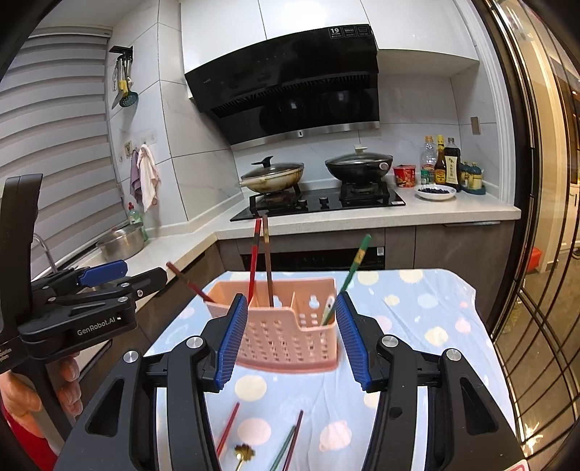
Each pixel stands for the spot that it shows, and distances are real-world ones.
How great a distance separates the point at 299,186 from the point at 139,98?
1.054m

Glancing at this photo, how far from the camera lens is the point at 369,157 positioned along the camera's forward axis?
2.891 ft

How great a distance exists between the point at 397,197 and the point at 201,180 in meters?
0.933

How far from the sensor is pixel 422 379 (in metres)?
0.063

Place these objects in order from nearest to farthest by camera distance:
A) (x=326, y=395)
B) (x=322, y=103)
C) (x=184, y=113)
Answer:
(x=326, y=395)
(x=184, y=113)
(x=322, y=103)

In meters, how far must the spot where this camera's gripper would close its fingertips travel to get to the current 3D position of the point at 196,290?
0.213

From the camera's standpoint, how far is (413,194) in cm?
92.1

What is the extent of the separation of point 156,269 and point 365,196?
0.919 meters

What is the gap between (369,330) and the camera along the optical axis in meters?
0.087

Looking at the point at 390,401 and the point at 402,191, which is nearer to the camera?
the point at 390,401

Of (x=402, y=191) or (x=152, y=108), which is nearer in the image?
(x=152, y=108)

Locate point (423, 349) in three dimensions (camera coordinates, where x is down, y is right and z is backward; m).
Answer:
(0.180, 0.226, -0.304)

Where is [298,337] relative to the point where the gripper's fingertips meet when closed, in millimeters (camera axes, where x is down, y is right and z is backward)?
(93, 8, -162)

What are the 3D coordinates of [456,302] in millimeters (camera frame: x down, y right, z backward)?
(126, 351, -374)

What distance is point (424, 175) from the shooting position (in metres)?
1.005

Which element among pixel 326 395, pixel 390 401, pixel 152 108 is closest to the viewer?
pixel 390 401

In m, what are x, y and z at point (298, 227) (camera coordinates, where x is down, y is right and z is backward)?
(-0.059, 0.025, -0.825)

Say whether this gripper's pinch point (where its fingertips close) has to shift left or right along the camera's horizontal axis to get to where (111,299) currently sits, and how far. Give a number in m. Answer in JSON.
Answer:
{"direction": "left", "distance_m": 0.111}

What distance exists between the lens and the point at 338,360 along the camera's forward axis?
0.332 metres

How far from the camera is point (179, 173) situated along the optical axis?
88.8 centimetres

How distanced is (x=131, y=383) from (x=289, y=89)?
114.1 cm

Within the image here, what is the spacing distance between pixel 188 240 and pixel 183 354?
0.906 meters

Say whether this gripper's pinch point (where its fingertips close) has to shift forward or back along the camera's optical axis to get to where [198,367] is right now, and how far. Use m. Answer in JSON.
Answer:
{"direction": "back", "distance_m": 0.062}

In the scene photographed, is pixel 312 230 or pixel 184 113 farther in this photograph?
pixel 184 113

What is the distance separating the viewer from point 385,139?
1.115 meters

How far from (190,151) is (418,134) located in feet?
4.108

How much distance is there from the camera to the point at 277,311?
26.9 cm
